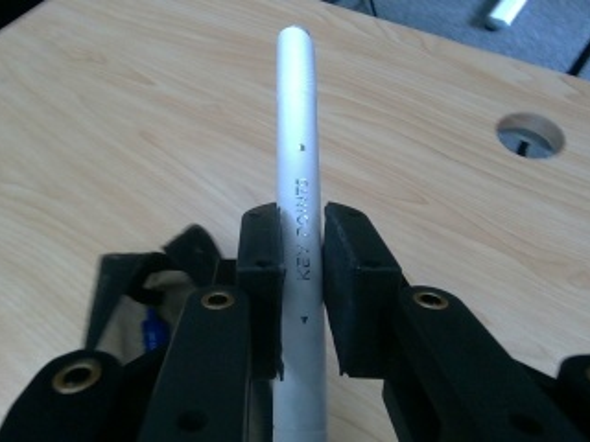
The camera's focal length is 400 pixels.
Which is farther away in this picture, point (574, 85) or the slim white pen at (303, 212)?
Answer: point (574, 85)
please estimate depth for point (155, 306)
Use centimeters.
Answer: 26.2 centimeters
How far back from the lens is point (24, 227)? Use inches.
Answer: 11.8 inches
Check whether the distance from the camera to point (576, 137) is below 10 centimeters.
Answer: no
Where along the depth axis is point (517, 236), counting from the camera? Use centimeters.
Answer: 28.7 centimeters
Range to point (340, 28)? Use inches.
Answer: 16.4 inches
